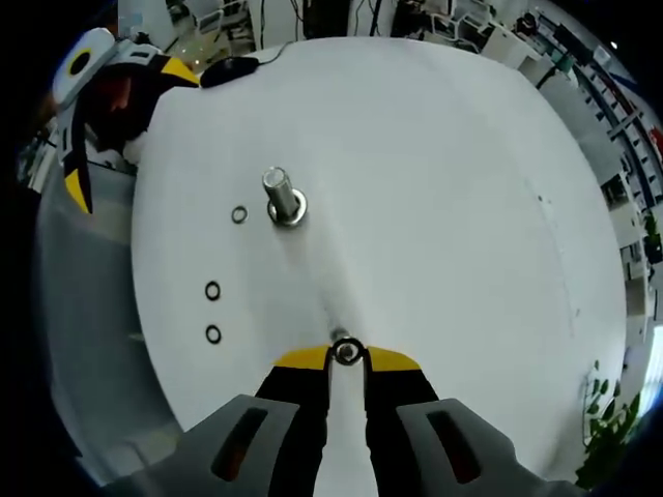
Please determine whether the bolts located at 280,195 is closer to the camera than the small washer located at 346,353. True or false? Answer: false
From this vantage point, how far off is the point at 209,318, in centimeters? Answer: approximately 18.0 cm
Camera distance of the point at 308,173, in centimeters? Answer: approximately 21.7 cm
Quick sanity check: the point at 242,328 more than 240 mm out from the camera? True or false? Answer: false
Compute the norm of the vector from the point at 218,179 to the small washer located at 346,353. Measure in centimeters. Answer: approximately 22.1 cm
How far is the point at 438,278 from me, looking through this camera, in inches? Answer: approximately 7.8 in
